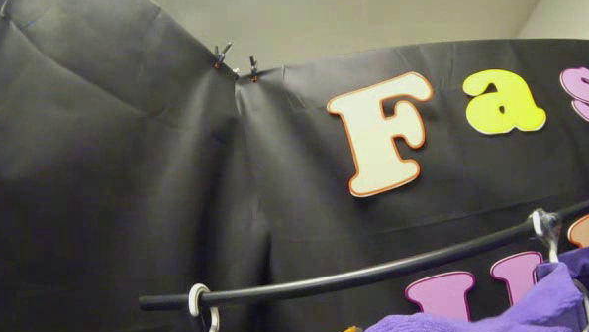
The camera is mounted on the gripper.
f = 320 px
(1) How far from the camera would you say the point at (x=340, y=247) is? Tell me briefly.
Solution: 61.8 centimeters or so.
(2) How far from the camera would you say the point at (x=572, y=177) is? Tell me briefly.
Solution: 51.6 centimeters or so.
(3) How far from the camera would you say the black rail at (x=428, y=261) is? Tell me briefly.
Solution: 23.6 centimeters or so.
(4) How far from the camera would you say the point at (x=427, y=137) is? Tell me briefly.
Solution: 66.2 centimeters or so.
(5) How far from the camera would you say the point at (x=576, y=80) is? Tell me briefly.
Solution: 61.4 centimeters or so.
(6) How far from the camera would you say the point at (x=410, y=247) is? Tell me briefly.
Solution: 58.3 centimeters or so.
